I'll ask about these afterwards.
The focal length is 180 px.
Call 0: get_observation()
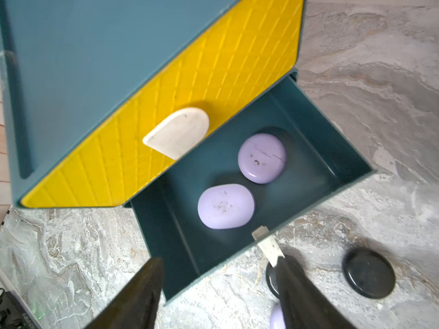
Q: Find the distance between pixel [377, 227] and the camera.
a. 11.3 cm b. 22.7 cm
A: b. 22.7 cm
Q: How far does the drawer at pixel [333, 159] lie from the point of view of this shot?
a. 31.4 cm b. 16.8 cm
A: b. 16.8 cm
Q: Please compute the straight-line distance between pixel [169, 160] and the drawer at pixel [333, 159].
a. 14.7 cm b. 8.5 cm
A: a. 14.7 cm
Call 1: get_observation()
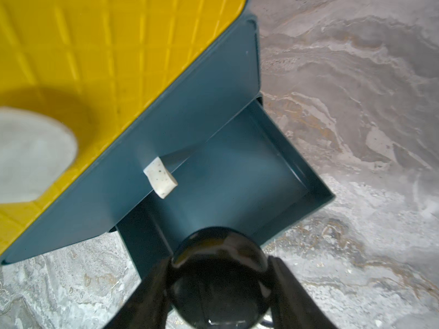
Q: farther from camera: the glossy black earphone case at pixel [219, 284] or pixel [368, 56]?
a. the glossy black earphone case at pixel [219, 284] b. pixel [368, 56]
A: b. pixel [368, 56]
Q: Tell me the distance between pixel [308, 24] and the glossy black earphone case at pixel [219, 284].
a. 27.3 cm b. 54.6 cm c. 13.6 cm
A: a. 27.3 cm
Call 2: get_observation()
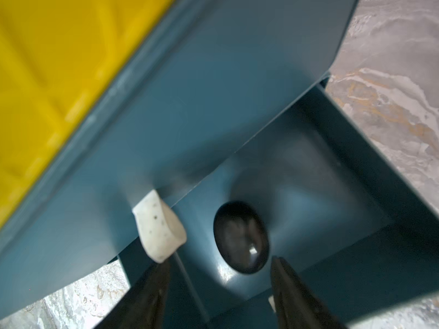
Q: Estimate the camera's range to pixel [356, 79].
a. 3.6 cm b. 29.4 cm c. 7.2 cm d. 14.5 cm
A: d. 14.5 cm
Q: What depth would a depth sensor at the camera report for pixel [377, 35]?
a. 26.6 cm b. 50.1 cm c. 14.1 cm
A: c. 14.1 cm
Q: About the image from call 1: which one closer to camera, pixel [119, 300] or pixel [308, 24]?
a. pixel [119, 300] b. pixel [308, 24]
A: b. pixel [308, 24]
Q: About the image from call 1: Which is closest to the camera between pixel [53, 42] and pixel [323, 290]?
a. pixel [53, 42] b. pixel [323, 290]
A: a. pixel [53, 42]
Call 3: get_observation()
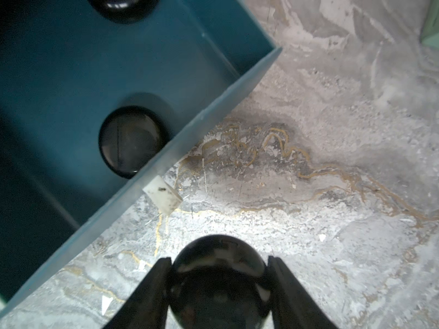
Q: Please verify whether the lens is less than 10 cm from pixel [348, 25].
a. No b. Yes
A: a. No
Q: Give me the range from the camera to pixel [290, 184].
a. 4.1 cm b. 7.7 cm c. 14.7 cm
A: c. 14.7 cm
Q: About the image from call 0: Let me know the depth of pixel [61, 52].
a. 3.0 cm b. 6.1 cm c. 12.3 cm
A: c. 12.3 cm
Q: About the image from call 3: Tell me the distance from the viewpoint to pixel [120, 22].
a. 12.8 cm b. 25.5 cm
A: a. 12.8 cm
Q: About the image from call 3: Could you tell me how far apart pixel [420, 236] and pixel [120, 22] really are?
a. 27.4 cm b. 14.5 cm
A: a. 27.4 cm
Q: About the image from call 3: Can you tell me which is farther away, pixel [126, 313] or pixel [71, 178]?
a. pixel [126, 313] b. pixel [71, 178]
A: b. pixel [71, 178]
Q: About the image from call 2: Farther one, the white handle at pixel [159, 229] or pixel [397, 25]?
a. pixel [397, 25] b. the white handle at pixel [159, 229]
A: a. pixel [397, 25]
